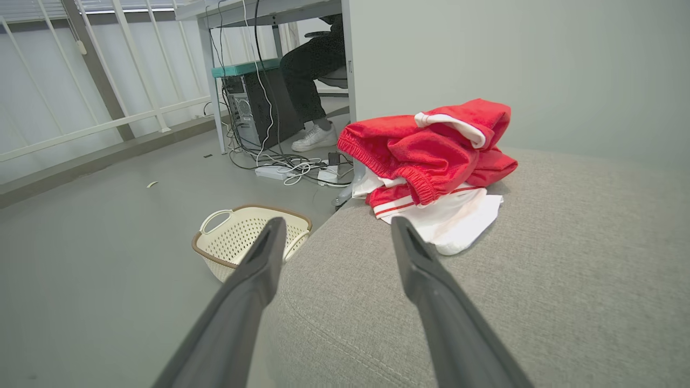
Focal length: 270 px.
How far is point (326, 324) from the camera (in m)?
0.240
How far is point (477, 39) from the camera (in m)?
0.652
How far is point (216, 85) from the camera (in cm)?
146.0
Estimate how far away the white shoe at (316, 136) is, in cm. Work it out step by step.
Real size ≈ 26.2 cm
Edges: (293, 142), (336, 132)
Size in pixels = √((336 − 293)² + (142 − 132)²) = 44 px
Distance from the camera = focal length × real size ÷ size in pixels = 270 × 26.2 ÷ 44 = 160.8 cm
